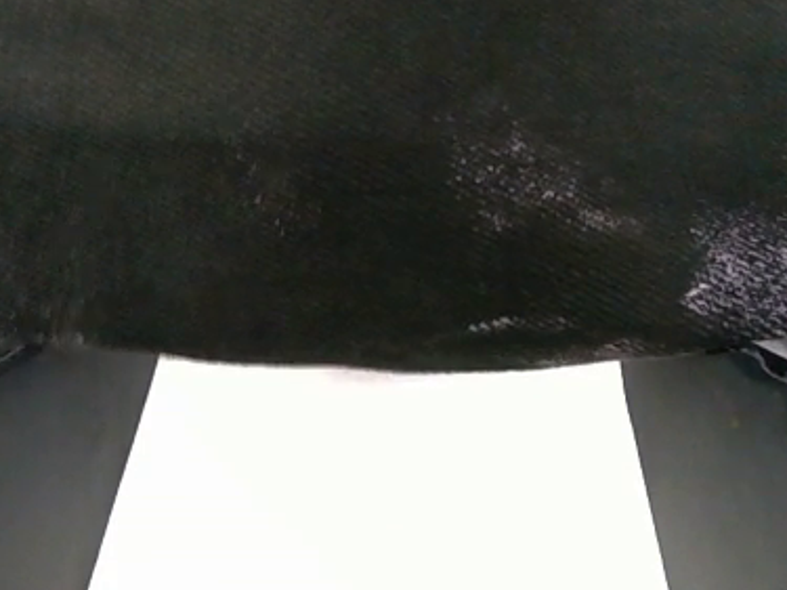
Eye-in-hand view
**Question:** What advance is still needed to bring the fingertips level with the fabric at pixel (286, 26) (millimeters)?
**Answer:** 6mm

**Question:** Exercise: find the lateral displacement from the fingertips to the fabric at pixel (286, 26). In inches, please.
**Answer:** 0.5in left

